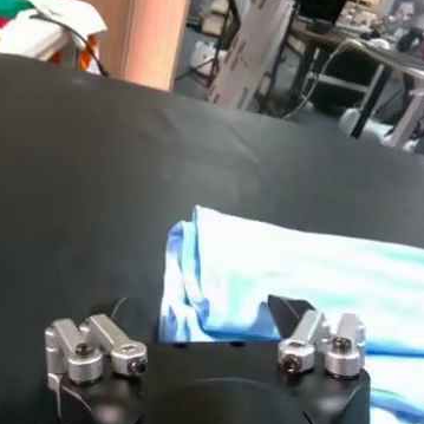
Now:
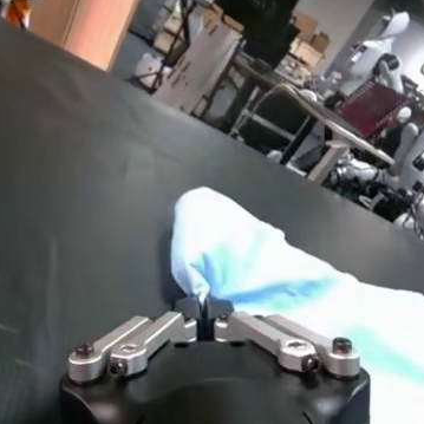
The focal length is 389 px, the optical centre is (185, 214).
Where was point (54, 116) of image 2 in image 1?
[166, 158]
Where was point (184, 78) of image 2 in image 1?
[242, 59]
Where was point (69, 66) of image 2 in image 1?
[158, 102]
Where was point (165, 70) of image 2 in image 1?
[221, 54]
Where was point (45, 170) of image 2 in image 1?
[177, 212]
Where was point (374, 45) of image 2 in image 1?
out of view
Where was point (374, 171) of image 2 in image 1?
out of view
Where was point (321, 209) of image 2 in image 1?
[423, 181]
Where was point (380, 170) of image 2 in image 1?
out of view
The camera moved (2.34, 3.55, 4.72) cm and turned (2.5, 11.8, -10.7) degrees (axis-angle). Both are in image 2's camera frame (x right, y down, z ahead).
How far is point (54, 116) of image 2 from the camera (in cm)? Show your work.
Match in image 1: (166, 158)
Lens distortion: small
Without the rotation = (166, 158) rotated by (-2.5, -11.8, 10.7) degrees = (94, 164)
Disparity in y = 164 - 116 = 48 px
Pixels from centre = 164 - 214 = -50 px
Depth = (focal length · move down - pixels from centre · move ahead) / disparity = (389 · 3.55 - (-50) · 4.72) / 48 = (1380.95 - (-236)) / 48 = 1616.95 / 48 = 33.7 cm
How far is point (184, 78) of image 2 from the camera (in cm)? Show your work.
Match in image 1: (242, 59)
Lens distortion: small
Without the rotation = (242, 59) rotated by (-2.5, -11.8, 10.7) degrees = (187, 86)
Disparity in y = 86 - 78 = 8 px, too small to triangulate
Depth ≈ 264.5 cm
